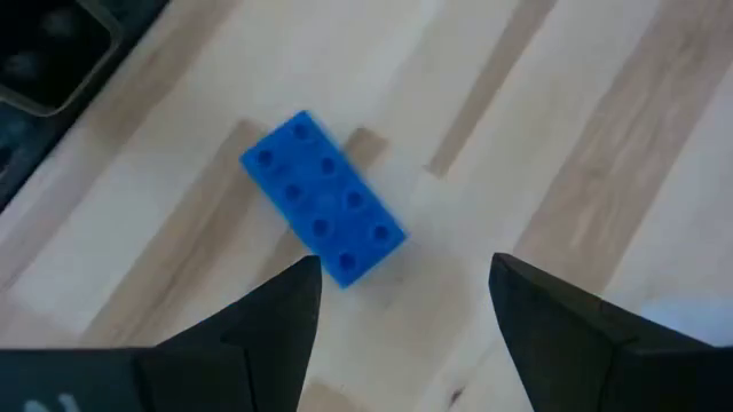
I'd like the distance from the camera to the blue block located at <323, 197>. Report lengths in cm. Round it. 13
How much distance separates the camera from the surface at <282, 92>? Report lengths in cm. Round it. 16
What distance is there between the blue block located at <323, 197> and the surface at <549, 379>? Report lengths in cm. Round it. 9
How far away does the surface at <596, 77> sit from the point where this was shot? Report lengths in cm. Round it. 17
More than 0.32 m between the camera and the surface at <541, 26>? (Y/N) N.
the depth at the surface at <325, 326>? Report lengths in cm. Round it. 15
